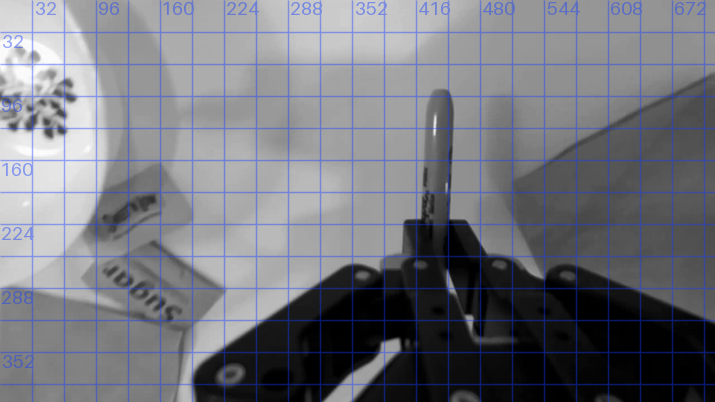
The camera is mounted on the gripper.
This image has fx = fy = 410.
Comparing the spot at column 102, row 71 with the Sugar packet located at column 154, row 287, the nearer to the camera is the spot at column 102, row 71.
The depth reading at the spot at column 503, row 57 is 19.6 cm.
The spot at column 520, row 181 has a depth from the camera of 21.1 cm.
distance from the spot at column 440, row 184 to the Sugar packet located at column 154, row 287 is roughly 17.1 cm
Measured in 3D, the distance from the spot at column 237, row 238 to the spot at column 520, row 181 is 15.5 cm.
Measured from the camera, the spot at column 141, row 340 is 24.3 cm away.
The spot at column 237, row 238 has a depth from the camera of 22.8 cm.
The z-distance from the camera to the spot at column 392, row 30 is 19.4 cm.
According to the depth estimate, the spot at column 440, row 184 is 16.5 cm from the camera.
